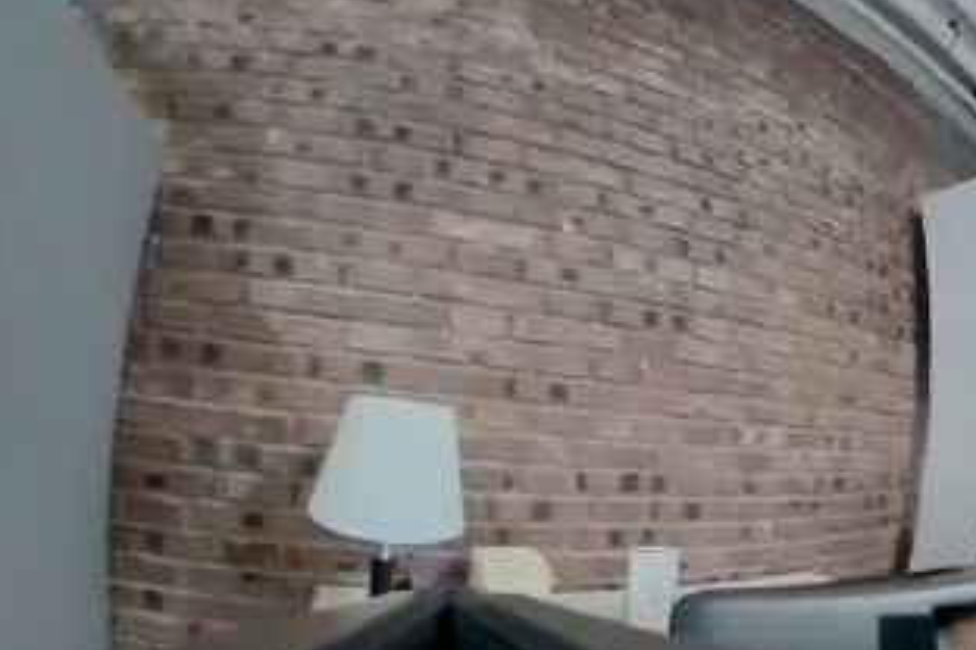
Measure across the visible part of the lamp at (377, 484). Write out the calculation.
True span: about 18.6 cm
Endpoints: (326, 464), (462, 519)
Span in the image = sqrt((462 - 326)^2 + (519 - 464)^2) = 147 px
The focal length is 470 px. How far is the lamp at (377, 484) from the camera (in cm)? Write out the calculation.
Depth = focal length * true span / span in the image = 470 * 18.6 / 147 = 59.5 cm
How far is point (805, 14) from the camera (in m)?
1.204
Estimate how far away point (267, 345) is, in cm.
79.6
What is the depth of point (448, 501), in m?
0.583
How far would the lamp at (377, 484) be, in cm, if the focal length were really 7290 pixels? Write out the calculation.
Depth = focal length * true span / span in the image = 7290 * 18.6 / 147 = 922.4 cm
